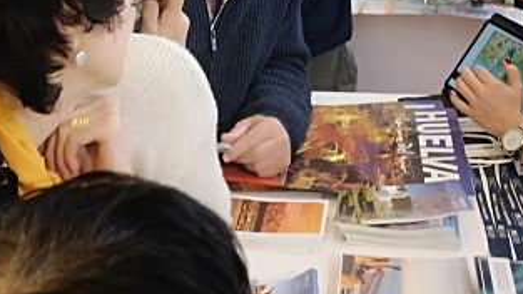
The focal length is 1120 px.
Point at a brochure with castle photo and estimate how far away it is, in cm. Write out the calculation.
Position in the image: (405, 283)
Opposite edges: (338, 279), (470, 284)
Size in pixels = √((470 − 338)² + (284 − 279)²) = 132 px
True size ≈ 17.8 cm
Depth = focal length × true size ÷ size in pixels = 1120 × 17.8 ÷ 132 = 151.0 cm
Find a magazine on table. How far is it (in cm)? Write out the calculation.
Position in the image: (375, 149)
Opposite edges: (224, 172), (462, 136)
Size in pixels = √((462 − 224)² + (172 − 136)²) = 241 px
True size ≈ 38.6 cm
Depth = focal length × true size ÷ size in pixels = 1120 × 38.6 ÷ 241 = 179.4 cm
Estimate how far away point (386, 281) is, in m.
1.512
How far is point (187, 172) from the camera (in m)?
1.431
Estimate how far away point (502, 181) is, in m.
1.788
